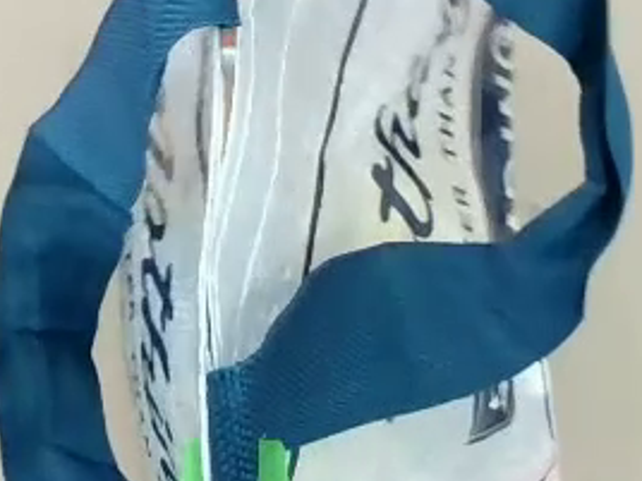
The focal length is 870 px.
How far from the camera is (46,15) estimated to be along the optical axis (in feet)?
1.413

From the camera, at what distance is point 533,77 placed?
1.368ft

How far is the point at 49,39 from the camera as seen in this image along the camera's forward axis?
0.432 meters

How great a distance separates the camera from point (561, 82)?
0.416m

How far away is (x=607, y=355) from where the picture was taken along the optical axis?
0.425 metres

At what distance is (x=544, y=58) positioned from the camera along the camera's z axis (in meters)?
0.415
